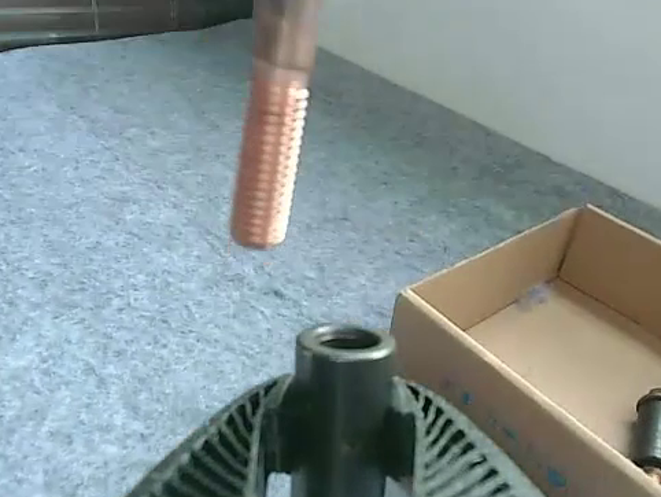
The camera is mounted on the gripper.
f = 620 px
Who's farther from the camera here, pixel column 455, row 293 or the black sleeve at pixel column 342, row 424?
(a) the black sleeve at pixel column 342, row 424 (b) pixel column 455, row 293
(b)
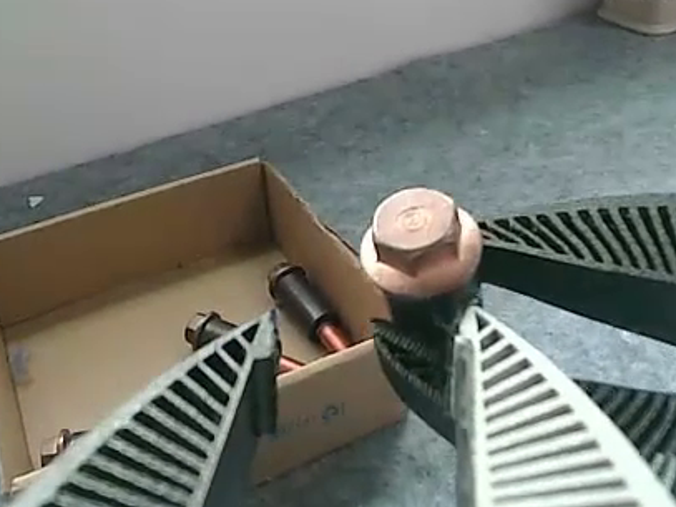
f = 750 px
Who's farther from the camera here, pixel column 460, row 308 or pixel column 40, row 226?
(a) pixel column 40, row 226 (b) pixel column 460, row 308
(a)
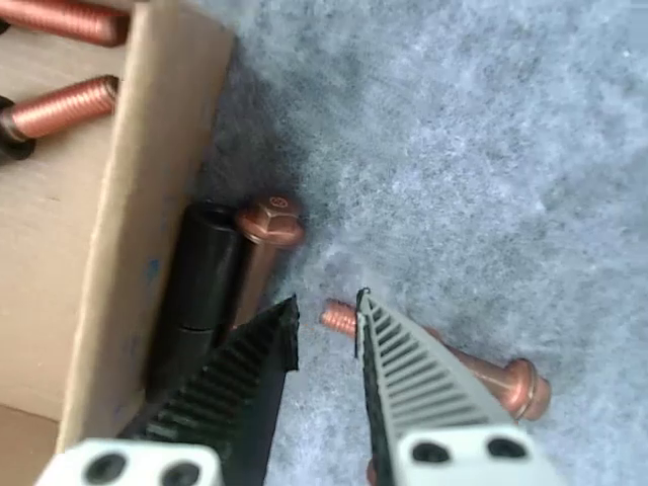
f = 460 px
Who's farther from the camera here, the loose bolt at pixel column 486, row 370 or pixel column 328, row 92?
(a) the loose bolt at pixel column 486, row 370 (b) pixel column 328, row 92
(a)
